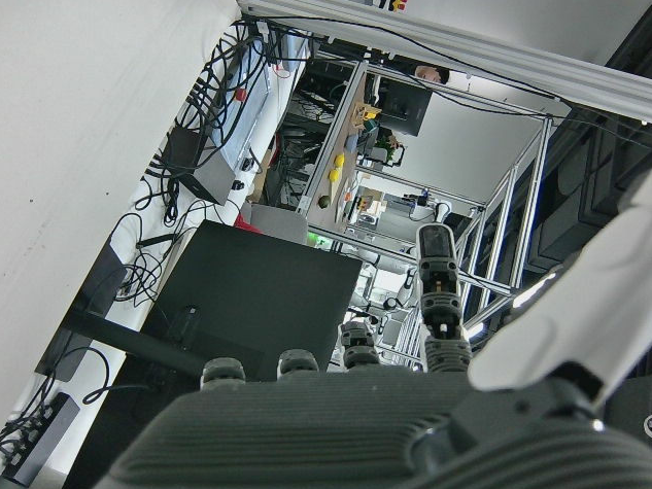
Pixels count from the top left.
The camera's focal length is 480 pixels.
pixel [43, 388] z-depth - 749 mm
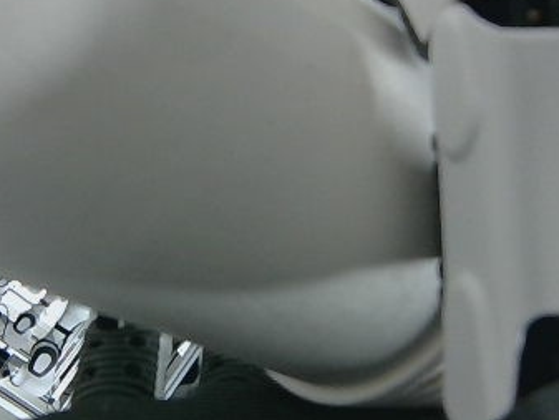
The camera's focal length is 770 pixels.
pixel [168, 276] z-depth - 119 mm
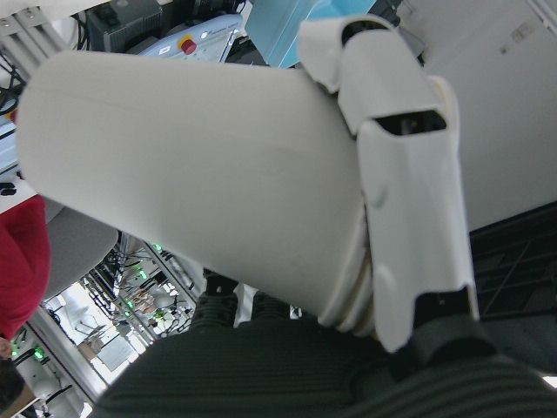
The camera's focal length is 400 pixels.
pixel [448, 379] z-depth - 77 mm
